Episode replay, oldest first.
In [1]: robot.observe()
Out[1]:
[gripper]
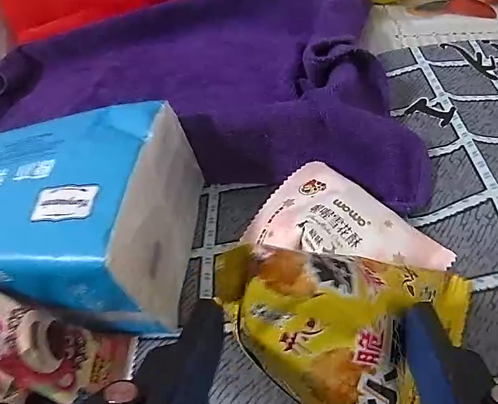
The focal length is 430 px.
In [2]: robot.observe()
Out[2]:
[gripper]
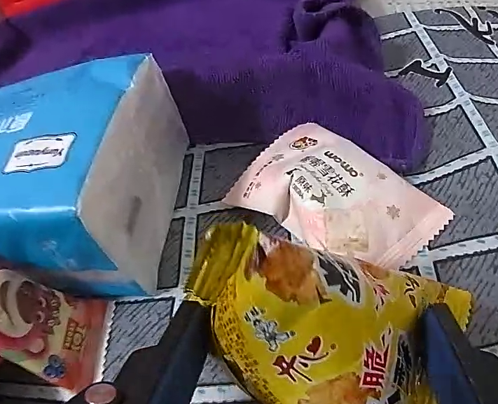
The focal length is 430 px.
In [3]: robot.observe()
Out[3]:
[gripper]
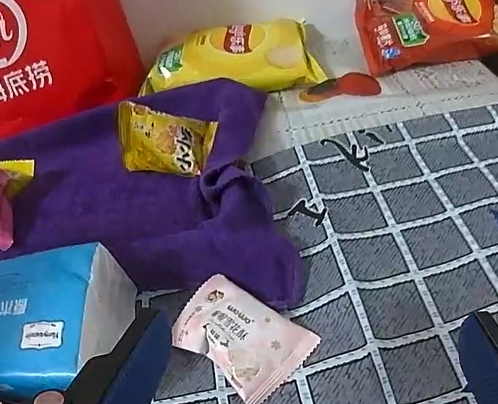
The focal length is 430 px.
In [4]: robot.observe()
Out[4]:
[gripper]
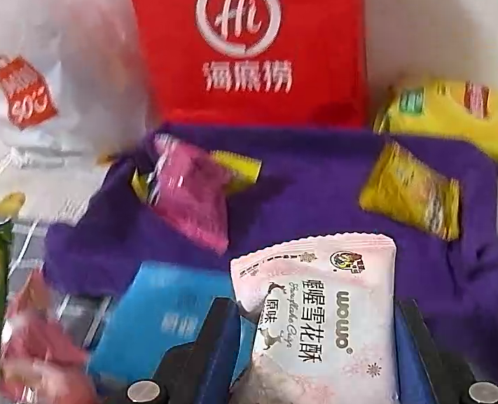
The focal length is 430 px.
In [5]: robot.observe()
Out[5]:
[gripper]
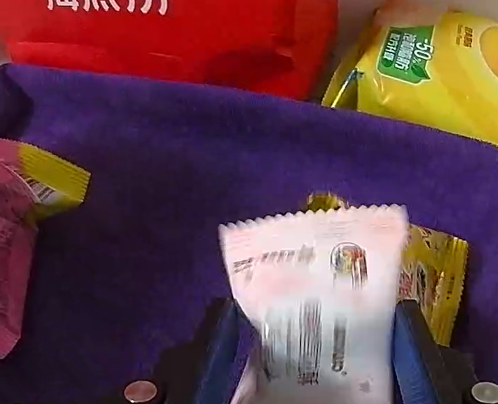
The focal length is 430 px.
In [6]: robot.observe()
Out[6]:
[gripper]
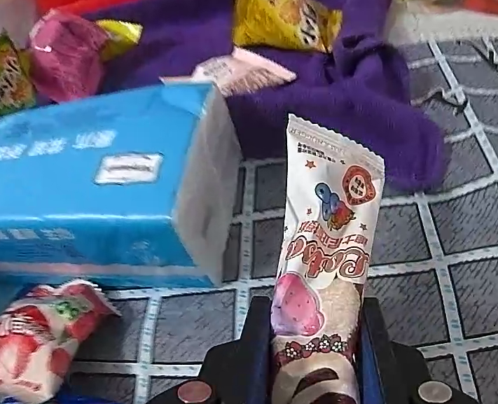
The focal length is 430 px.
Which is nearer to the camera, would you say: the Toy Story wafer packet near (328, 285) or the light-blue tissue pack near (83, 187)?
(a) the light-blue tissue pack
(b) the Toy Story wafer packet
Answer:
b
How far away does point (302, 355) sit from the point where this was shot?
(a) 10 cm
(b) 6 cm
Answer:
a
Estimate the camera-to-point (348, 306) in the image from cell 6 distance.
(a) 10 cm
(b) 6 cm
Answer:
a
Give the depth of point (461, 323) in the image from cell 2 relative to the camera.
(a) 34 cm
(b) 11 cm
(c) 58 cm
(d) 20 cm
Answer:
b
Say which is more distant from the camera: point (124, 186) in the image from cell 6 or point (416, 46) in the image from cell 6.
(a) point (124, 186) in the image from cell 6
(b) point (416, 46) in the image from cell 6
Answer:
b
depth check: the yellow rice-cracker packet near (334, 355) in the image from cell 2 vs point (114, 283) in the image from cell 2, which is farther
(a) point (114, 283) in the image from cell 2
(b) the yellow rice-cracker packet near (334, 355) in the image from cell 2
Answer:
a
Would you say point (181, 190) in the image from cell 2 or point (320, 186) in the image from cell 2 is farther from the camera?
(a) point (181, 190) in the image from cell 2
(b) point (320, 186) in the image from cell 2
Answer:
a
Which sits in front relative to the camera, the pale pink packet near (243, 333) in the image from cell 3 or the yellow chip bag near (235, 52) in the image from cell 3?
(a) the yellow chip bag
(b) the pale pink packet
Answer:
b
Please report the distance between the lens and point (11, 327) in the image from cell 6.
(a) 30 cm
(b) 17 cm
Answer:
b
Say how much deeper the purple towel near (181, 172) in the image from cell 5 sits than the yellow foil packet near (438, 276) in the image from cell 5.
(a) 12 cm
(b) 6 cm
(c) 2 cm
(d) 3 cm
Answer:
b
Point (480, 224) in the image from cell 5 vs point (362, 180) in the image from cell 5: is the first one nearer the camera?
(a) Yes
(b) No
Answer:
a
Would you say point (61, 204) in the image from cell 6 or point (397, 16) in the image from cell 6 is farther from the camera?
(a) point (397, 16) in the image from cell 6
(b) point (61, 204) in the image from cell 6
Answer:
a
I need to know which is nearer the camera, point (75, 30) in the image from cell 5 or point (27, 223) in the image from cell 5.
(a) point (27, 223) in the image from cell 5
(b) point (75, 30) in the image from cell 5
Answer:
a
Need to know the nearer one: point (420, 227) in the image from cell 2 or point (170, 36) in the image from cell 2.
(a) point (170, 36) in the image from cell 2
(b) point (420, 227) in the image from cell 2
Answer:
b
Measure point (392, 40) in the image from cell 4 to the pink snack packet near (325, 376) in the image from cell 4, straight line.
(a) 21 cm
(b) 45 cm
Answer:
b
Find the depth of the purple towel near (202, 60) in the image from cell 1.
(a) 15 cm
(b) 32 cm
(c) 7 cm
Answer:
b
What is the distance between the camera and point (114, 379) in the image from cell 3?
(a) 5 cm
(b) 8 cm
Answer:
b
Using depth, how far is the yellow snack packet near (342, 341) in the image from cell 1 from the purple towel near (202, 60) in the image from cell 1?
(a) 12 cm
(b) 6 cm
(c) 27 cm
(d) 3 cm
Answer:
c
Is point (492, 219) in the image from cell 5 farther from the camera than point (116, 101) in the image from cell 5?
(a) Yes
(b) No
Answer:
b
